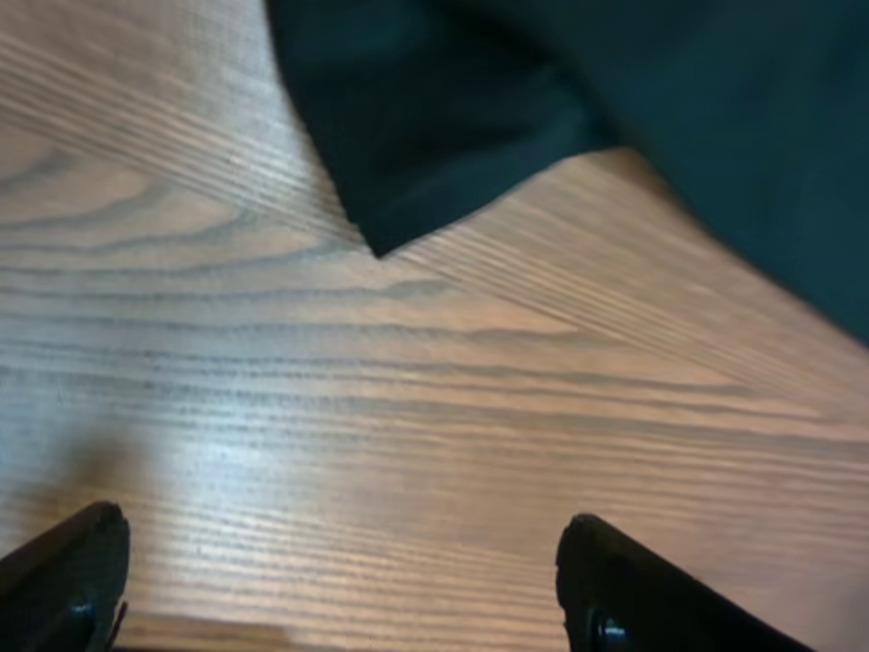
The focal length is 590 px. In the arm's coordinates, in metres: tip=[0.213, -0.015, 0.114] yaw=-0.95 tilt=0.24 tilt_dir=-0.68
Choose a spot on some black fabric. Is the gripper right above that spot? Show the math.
Black fabric: pixel (763, 93)
Where the gripper would land: (261, 283)
Offset right in the picture ≈ 0.201 m
Offset up in the picture ≈ 0.068 m
Picture right, in the arm's axes = (cos(yaw), sin(yaw)) = (cos(-0.95), sin(-0.95)) = (0.582, -0.813)
Picture up, in the arm's axes = (-sin(yaw), cos(yaw)) = (0.813, 0.582)
Move = offset right × picture right + offset up × picture up = 0.201 × (0.582, -0.813) + 0.068 × (0.813, 0.582) = (0.172, -0.124) m
New position = tip + move = (0.213, -0.015) + (0.172, -0.124) = (0.385, -0.139) m
Length of the move = √(0.172² + (-0.124)²) = 0.212 m
Lined up (within 0.02 m)? 0.212 ≥ 0.02, so no
